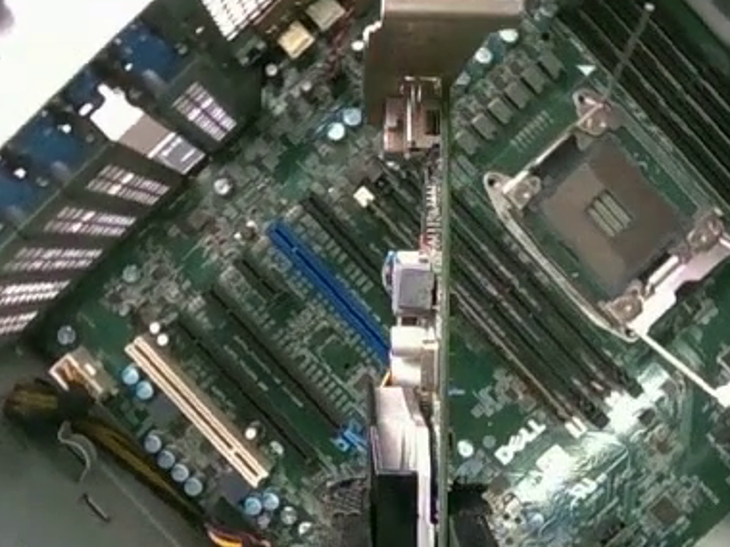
Input: I need the actual distance from pixel (387, 492) to the motherboard at (538, 451), not the on-screen one.
[A] 0.233 m [B] 0.160 m
Output: [A]
Input: How far back from the lens is pixel (304, 242)?
[A] 1.056 m [B] 0.351 m [C] 0.609 m [D] 0.202 m
Output: [B]
Input: I want to know how far pixel (431, 515) is from the camera.
[A] 0.266 m [B] 0.137 m
Output: [B]
Input: what depth is the motherboard at (538, 451) at
[A] 0.667 m [B] 0.187 m [C] 0.353 m [D] 0.099 m
Output: [C]
